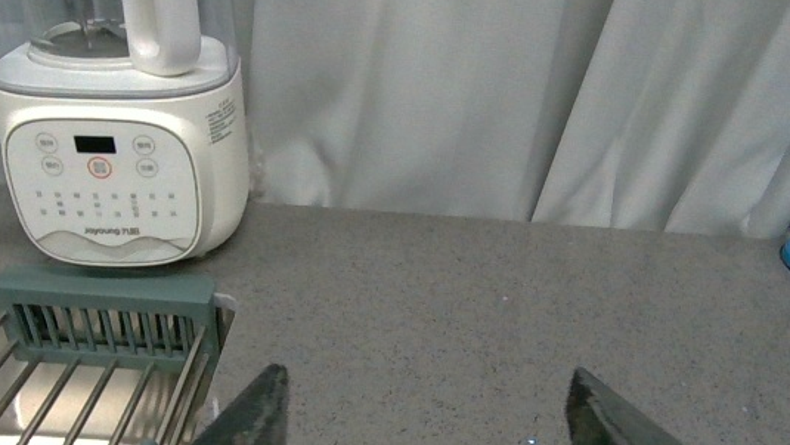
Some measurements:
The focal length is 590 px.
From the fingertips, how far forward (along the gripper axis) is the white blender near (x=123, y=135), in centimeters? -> 36.7 cm.
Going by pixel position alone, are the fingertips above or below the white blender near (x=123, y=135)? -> Below.
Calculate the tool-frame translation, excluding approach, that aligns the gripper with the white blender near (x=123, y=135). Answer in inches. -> Left: 7.7 in and down: 2.6 in.
